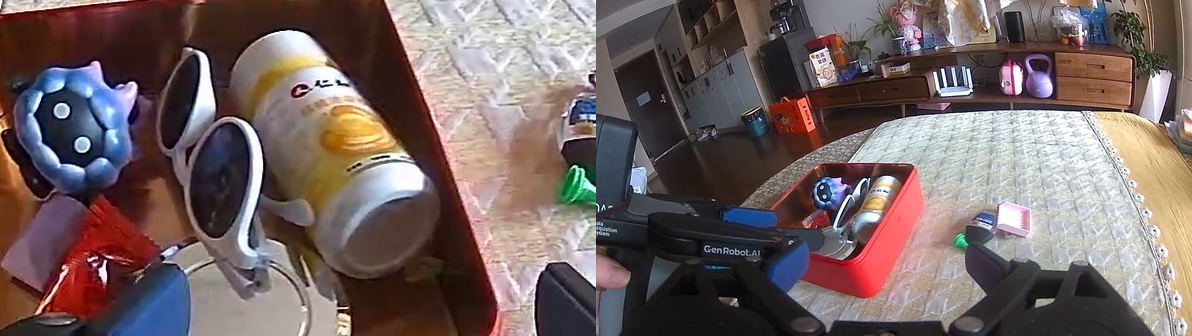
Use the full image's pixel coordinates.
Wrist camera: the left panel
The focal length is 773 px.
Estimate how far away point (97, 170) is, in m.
0.277
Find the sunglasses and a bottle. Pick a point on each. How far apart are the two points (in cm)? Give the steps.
Sunglasses: pixel (215, 164), depth ≈ 26.3 cm
Bottle: pixel (329, 153), depth ≈ 25.7 cm
Offset across the image ≈ 4.0 cm
Depth offset = 26.3 - 25.7 = 0.6 cm
Straight-line distance = √(offset across the image² + depth offset²) = √(4.0² + 0.6²) = 4.0 cm
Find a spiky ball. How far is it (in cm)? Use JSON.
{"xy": [74, 128], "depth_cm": 27.1}
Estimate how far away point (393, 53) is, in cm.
30.8
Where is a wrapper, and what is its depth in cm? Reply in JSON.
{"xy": [93, 267], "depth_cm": 25.1}
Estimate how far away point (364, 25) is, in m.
0.333
